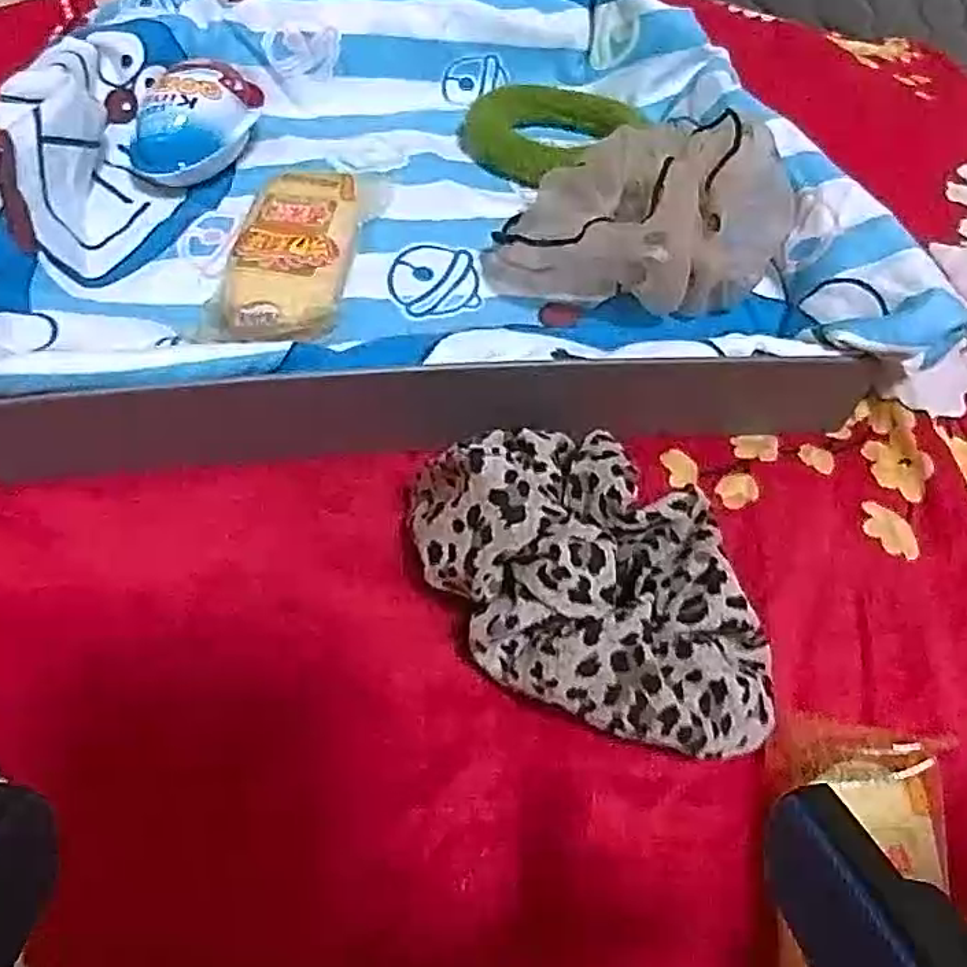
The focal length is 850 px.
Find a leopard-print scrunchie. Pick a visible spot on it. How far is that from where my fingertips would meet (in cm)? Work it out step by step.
Where the fingertips would meet: pixel (417, 767), depth ≈ 13.1 cm
Leopard-print scrunchie: pixel (611, 605), depth ≈ 19.8 cm
Forward = object depth - fingertip depth = 19.8 - 13.1 = 6.7 cm
Right of the fingertips ≈ 4.6 cm
Down from the fingertips ≈ -2.1 cm
Distance = √(forward² + right² + down²) = √(6.7² + 4.6² + (-2.1)²) = 8.4 cm
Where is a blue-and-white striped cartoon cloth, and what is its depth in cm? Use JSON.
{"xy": [85, 284], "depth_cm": 28.7}
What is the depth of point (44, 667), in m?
0.210
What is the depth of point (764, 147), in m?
0.259
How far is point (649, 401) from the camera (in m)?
0.252
